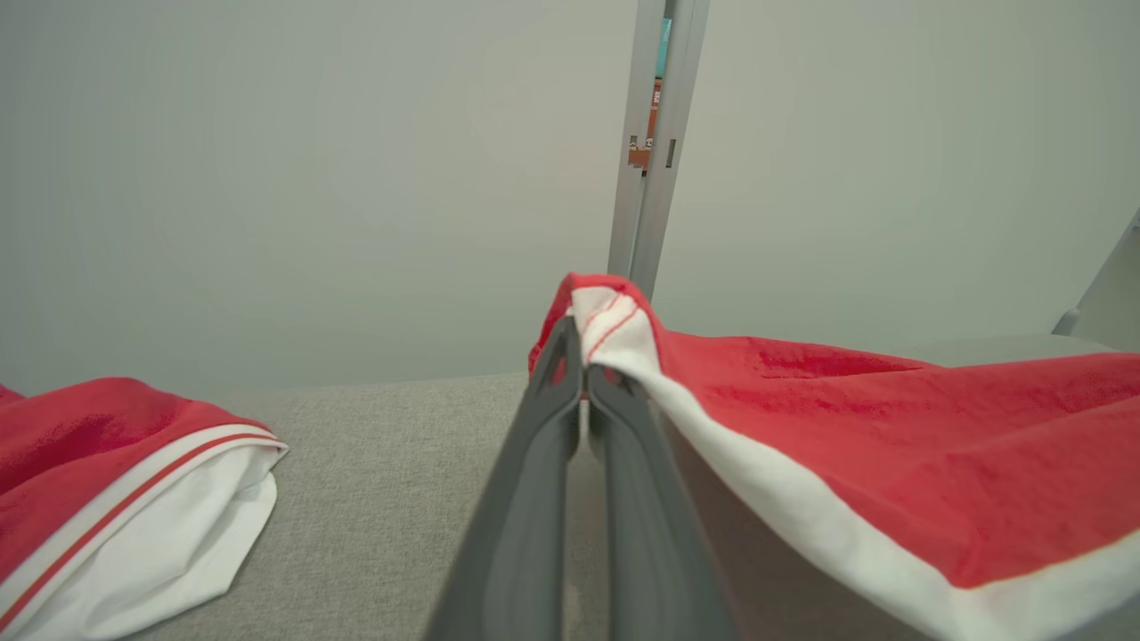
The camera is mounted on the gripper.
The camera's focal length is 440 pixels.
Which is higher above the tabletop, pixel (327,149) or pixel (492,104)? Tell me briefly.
It's pixel (492,104).
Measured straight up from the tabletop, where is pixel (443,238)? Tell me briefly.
It's 0.031 m up.
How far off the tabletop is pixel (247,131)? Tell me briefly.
It's 0.155 m up.
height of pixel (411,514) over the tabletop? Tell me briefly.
It's 0.000 m up.
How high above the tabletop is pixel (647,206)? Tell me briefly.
Its height is 0.066 m.
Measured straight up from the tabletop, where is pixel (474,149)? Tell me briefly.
Its height is 0.137 m.
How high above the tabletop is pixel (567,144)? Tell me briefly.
It's 0.143 m up.
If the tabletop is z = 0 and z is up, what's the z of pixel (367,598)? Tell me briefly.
Its height is 0.000 m.
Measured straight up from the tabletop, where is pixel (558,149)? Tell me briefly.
Its height is 0.137 m.
